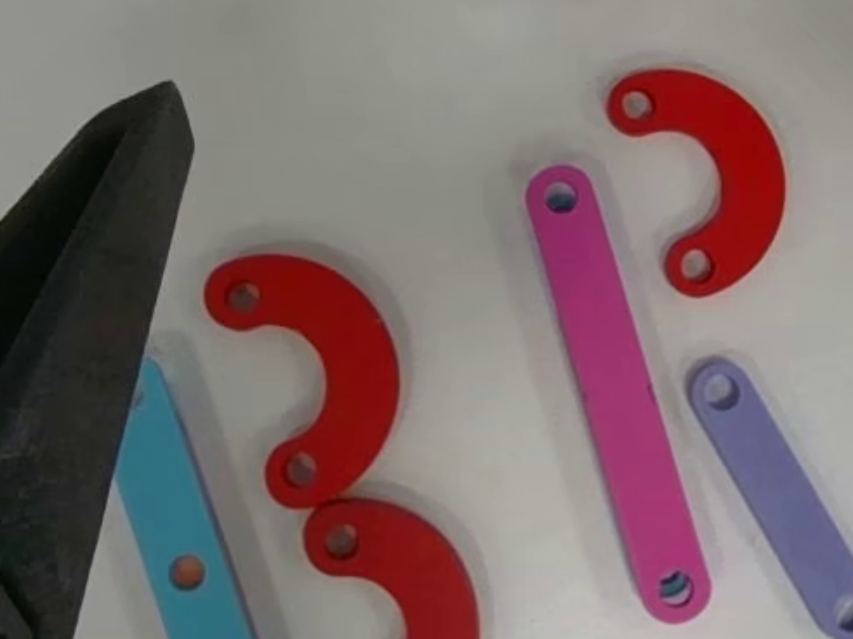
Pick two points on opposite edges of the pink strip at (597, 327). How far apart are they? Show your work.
True span ≈ 13.3 cm
Edges: (550, 167), (683, 621)
Apparent span = √((683 - 550)² + (621 - 167)²) = 473 px
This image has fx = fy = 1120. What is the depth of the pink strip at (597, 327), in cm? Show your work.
Depth = focal length · true span / apparent span = 1120 · 13.3 / 473 = 31.5 cm
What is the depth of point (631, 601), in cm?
31.5
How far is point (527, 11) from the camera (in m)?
0.34
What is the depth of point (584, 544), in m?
0.32
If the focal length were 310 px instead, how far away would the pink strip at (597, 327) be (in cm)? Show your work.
Depth = focal length · true span / apparent span = 310 · 13.3 / 473 = 8.7 cm
